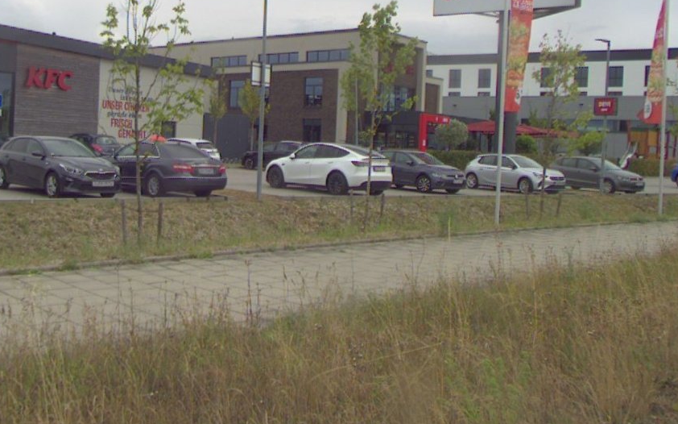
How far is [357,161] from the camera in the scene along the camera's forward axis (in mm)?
24996

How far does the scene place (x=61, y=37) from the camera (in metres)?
38.4

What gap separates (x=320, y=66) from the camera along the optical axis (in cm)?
5726

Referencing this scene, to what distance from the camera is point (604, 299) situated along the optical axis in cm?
826

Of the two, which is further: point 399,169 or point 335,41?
point 335,41

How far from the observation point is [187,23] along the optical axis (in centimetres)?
1313

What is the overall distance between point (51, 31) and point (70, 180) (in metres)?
23.0

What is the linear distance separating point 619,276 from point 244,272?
3.91m

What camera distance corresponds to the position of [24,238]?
48.4ft

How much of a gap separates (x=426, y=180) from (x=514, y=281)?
2109 cm

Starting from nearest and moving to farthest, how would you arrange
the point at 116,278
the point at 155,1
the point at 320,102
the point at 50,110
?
the point at 116,278 < the point at 155,1 < the point at 50,110 < the point at 320,102

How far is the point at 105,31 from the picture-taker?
13.3 m

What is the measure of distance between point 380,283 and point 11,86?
33223 millimetres

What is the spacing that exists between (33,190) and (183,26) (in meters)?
8.41

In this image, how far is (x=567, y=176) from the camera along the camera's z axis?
32.2m

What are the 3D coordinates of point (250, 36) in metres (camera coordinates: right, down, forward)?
(-7.20, -13.76, 64.85)

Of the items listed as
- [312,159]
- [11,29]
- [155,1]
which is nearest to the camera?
[155,1]

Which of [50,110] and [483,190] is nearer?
[483,190]

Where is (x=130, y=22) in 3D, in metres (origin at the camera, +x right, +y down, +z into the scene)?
(-3.52, -3.09, 13.10)

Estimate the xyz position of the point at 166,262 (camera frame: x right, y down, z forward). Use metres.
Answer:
(-1.88, 0.55, 8.66)

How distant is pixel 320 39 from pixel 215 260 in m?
53.9

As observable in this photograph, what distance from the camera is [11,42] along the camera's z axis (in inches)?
1433

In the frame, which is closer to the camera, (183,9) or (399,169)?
(183,9)
